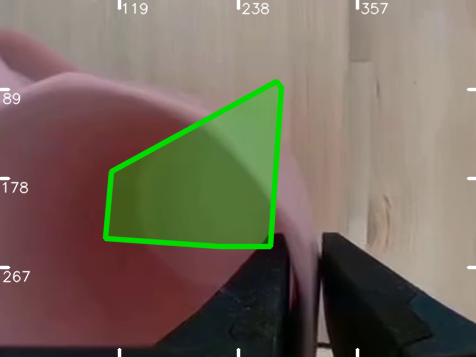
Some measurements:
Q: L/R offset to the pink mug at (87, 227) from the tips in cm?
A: 6.9 to the left
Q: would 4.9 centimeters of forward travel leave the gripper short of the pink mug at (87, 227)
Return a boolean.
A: False
